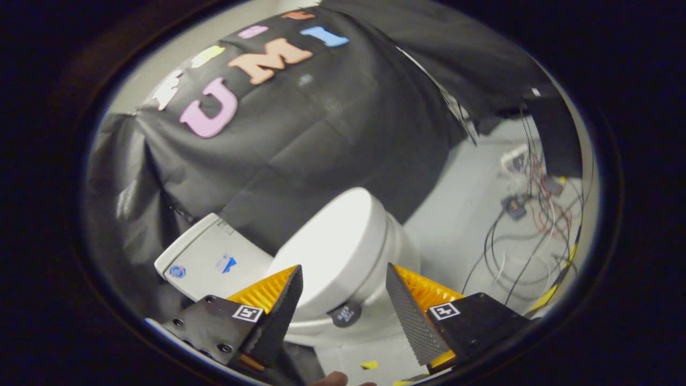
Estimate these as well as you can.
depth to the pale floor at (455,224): 0.67 m
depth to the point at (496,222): 0.51 m
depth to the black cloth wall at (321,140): 0.68 m
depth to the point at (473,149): 0.94 m
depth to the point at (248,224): 0.70 m
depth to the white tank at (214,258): 0.35 m
